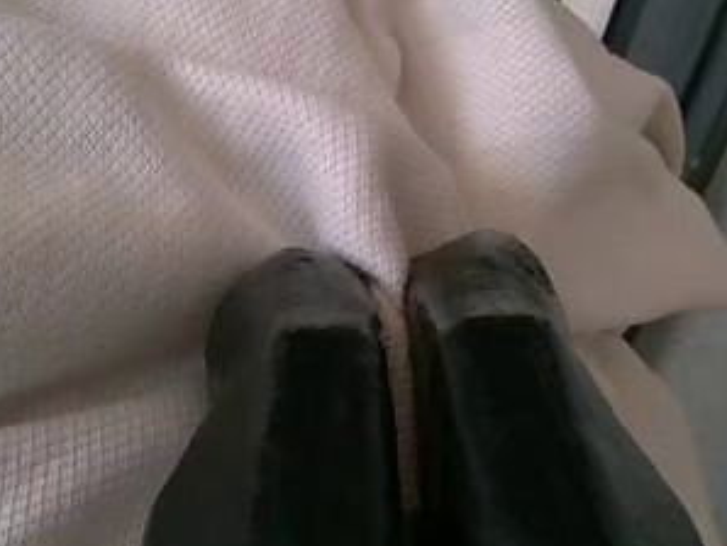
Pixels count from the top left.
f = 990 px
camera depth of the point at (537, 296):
8.5 centimetres.
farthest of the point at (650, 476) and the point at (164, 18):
The point at (164, 18).
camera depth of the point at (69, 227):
8.5 centimetres.
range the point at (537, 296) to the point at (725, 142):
60.8 centimetres.
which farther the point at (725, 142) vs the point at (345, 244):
The point at (725, 142).
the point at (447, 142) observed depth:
12.5 centimetres.
